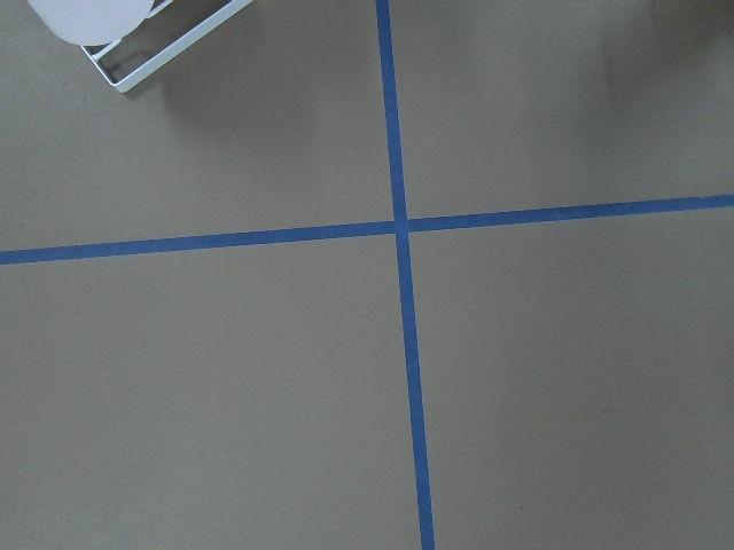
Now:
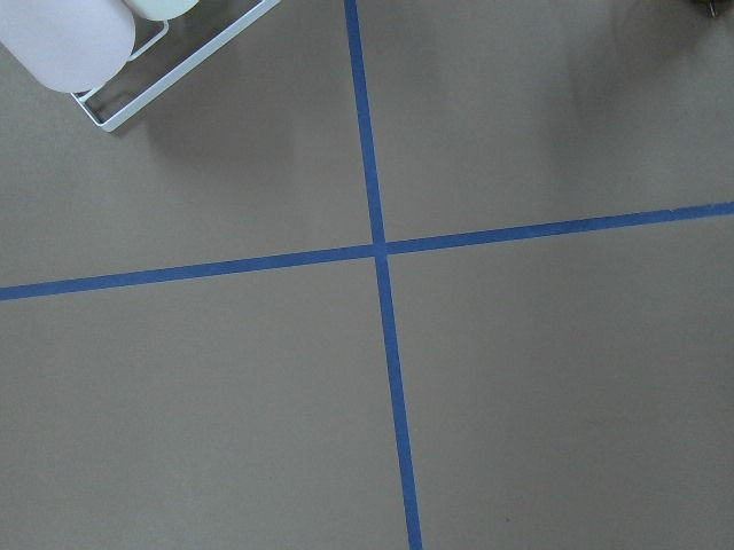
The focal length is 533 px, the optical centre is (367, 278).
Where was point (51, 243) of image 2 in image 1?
[58, 207]
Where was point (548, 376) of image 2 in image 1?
[569, 363]
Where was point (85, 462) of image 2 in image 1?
[88, 435]
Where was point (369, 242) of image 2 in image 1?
[390, 218]
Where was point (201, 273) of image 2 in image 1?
[214, 244]
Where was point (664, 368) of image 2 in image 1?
[688, 359]
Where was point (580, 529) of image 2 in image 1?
[595, 520]
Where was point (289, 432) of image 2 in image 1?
[301, 411]
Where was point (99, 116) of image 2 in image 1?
[112, 75]
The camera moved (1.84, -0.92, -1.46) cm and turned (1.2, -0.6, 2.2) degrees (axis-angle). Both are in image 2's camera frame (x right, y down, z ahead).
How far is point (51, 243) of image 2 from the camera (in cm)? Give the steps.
Match in image 1: (58, 207)
Lens distortion: small
Without the rotation = (58, 207) rotated by (-1.2, 0.6, -2.2) degrees = (64, 230)
Parallax in x = 64 − 51 = 13 px
Pixels from centre = 64 − 367 = -303 px
Depth = (focal length × move right − pixels from centre × move ahead) / parallax = (533 × 1.84 − (-303) × (-1.46)) / 13 = (980.72 − 442.38) / 13 = 538.34 / 13 = 41.4 cm
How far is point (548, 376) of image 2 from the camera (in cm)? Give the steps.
Match in image 1: (569, 363)
Lens distortion: small
Without the rotation = (569, 363) rotated by (-1.2, 0.6, -2.2) degrees = (579, 367)
Parallax in x = 579 − 548 = 31 px
Pixels from centre = 579 − 367 = 212 px
Depth = (focal length × move right − pixels from centre × move ahead) / parallax = (533 × 1.84 − 212 × (-1.46)) / 31 = (980.72 − (-309.52)) / 31 = 1290.24 / 31 = 41.6 cm
